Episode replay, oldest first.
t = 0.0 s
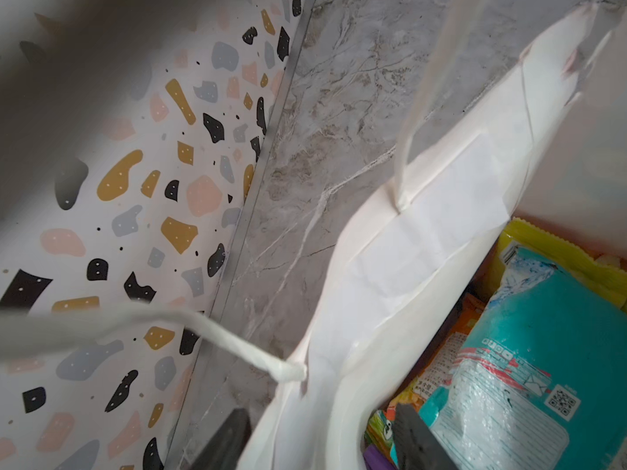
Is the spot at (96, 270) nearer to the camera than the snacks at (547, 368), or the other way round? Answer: The snacks at (547, 368) is in front.
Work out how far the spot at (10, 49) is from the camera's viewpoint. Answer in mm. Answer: About 243 millimeters.
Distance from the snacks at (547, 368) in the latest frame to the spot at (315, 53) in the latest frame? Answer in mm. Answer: 545 millimeters or so.
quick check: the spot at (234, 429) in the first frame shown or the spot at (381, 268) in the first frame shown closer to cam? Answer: It looks like the spot at (234, 429) in the first frame shown is nearer.
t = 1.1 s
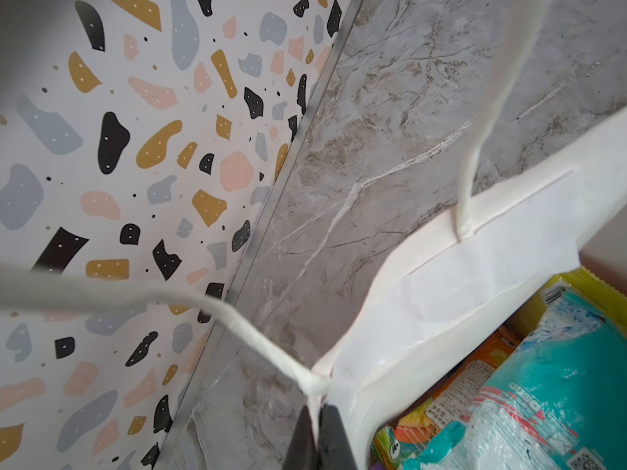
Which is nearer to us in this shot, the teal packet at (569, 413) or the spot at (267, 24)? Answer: Going with the teal packet at (569, 413).
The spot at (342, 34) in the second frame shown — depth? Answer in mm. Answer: About 537 millimeters.
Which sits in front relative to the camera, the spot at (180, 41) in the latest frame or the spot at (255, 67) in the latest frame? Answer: Going with the spot at (180, 41) in the latest frame.
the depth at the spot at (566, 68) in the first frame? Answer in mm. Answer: Maybe 98 millimeters.
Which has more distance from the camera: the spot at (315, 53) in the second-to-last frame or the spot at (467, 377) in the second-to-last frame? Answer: The spot at (315, 53) in the second-to-last frame is the farther one.
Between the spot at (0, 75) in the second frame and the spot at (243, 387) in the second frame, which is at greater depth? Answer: The more distant is the spot at (243, 387) in the second frame.
